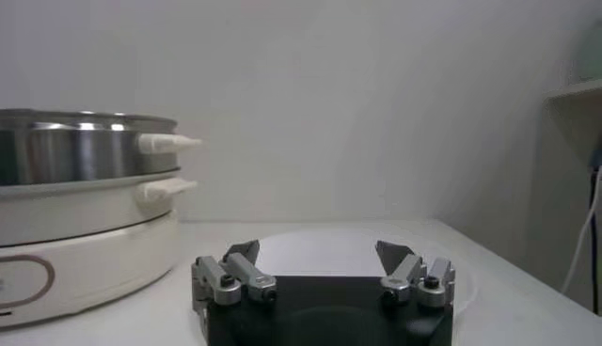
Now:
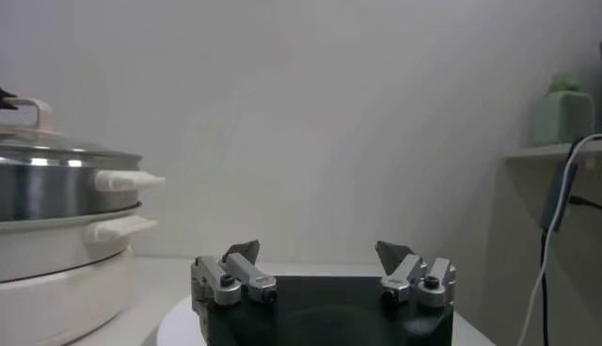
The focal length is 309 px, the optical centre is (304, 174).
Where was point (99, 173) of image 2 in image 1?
[141, 136]
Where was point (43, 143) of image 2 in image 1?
[89, 109]
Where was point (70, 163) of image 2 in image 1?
[113, 127]
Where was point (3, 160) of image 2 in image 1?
[57, 125]
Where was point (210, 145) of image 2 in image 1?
[237, 110]
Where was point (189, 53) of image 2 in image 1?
[208, 17]
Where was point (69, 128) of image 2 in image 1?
[103, 106]
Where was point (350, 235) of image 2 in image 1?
[384, 189]
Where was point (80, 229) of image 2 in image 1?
[131, 189]
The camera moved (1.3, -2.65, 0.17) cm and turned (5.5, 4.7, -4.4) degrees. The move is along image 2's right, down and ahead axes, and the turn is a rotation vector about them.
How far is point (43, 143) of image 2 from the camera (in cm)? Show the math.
Match in image 1: (89, 109)
Lens distortion: small
With the camera's turn undone = (89, 109) rotated by (-5.5, -4.7, 4.4) degrees = (58, 118)
Shift in y = 118 - 143 = -25 px
Pixels from centre = 118 - 174 = -56 px
Depth = (focal length · move down - pixels from centre · move ahead) / shift = (309 · (-2.65) - (-56) · 0.17) / (-25) = (-818.85 - (-9.52)) / (-25) = -809.33 / (-25) = 32.4 cm
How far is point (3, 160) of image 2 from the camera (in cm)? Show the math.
Match in image 1: (57, 125)
Lens distortion: small
With the camera's turn undone = (57, 125) rotated by (-5.5, -4.7, 4.4) degrees = (20, 132)
Shift in y = 132 - 160 = -28 px
Pixels from centre = 132 - 174 = -42 px
Depth = (focal length · move down - pixels from centre · move ahead) / shift = (309 · (-2.65) - (-42) · 0.17) / (-28) = (-818.85 - (-7.14)) / (-28) = -811.71 / (-28) = 29.0 cm
